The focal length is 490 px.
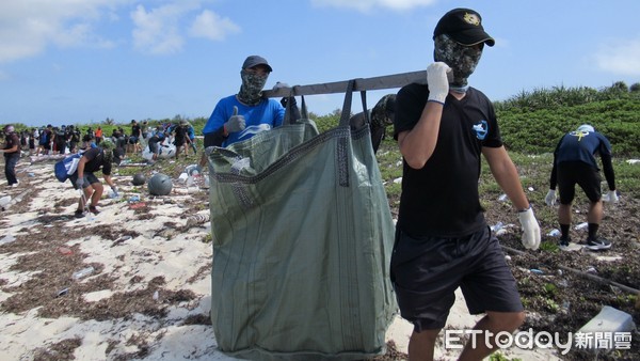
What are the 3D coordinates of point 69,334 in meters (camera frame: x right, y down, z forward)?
(-1.95, 1.20, 3.79)

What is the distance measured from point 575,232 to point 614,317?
2.74m

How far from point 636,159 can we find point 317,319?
10.2m

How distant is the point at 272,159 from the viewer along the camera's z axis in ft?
10.3

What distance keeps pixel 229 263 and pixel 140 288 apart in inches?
85.7

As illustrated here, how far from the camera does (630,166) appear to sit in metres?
8.98

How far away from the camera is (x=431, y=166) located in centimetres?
216

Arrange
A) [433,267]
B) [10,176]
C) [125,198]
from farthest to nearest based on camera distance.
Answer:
1. [10,176]
2. [125,198]
3. [433,267]

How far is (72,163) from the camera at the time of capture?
823 cm

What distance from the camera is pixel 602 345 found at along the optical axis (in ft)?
10.3

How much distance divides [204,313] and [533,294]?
2702 millimetres

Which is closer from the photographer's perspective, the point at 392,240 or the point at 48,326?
the point at 392,240

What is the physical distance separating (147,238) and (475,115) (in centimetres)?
530

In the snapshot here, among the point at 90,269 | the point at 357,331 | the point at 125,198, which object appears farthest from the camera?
the point at 125,198

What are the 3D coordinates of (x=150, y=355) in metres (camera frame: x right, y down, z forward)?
(-1.16, 1.20, 3.34)

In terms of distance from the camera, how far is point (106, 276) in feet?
16.9

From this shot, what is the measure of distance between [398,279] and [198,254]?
11.9 ft

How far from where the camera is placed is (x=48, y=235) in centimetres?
722

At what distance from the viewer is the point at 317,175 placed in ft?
8.65

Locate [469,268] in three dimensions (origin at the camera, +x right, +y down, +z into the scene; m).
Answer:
(0.70, 0.41, 2.26)

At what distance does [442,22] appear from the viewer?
7.19ft

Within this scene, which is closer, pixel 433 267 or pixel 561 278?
pixel 433 267

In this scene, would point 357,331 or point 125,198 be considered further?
point 125,198
